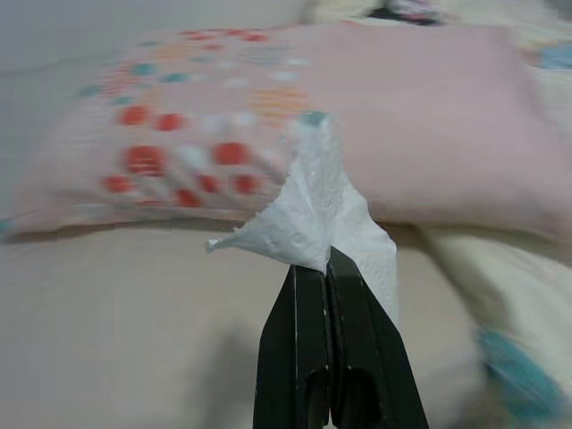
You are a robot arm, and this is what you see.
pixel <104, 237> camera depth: 42.7 centimeters.
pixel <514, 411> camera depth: 33.2 centimeters.
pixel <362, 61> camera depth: 41.1 centimeters.
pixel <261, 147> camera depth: 34.8 centimeters.
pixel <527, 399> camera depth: 31.6 centimeters.
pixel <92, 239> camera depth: 42.6 centimeters.
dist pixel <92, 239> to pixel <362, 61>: 37.9 centimeters.
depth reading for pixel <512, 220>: 34.9 centimeters.
